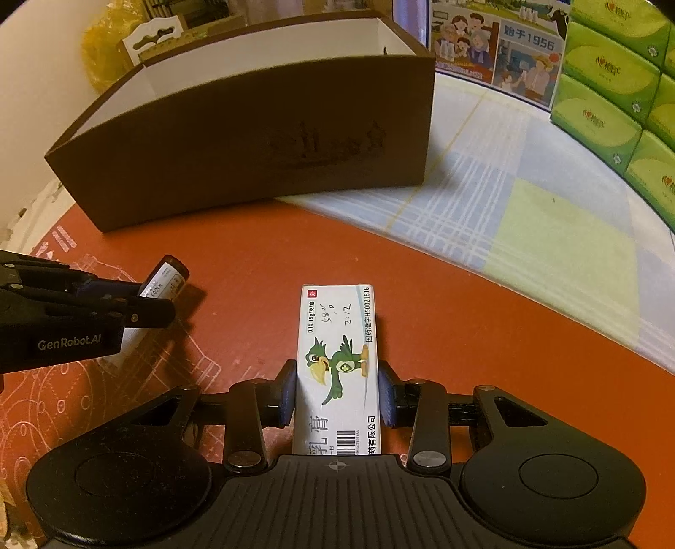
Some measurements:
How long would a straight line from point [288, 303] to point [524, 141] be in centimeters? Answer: 32.3 cm
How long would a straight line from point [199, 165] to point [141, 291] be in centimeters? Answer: 11.2 cm
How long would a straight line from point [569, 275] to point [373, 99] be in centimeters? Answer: 19.6 cm
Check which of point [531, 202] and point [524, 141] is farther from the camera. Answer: point [524, 141]
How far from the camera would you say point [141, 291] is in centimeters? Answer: 17.7 cm
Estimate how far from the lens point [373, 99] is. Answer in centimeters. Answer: 18.5 cm
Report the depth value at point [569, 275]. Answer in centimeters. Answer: 19.7 cm
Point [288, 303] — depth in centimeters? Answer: 20.8 cm
